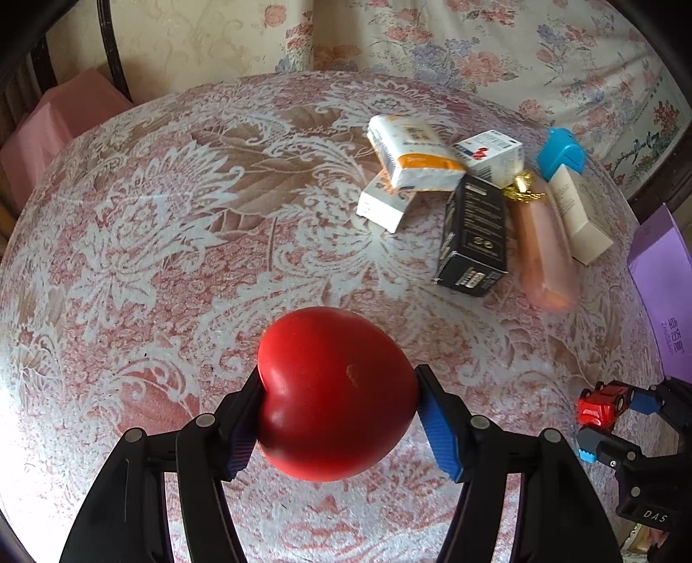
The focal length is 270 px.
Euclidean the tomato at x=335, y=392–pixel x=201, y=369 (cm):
11
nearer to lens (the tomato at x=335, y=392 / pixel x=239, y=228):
tomato at x=335, y=392
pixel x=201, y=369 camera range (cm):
14
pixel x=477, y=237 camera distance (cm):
15
